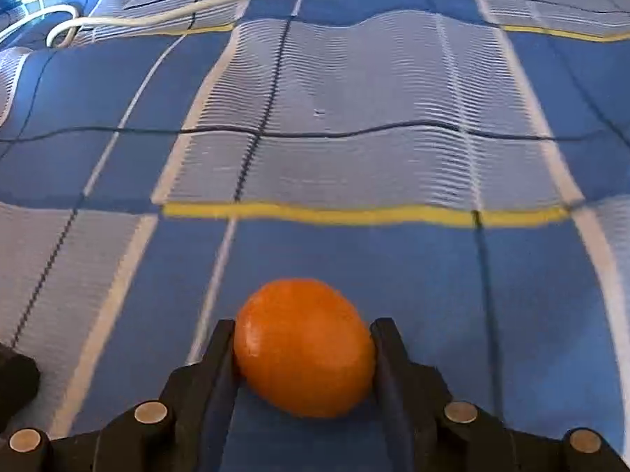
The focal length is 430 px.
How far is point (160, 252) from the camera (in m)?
0.159
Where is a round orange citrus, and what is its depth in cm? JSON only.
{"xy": [305, 347], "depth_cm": 9.8}
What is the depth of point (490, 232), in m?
0.143
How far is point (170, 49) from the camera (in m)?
0.254
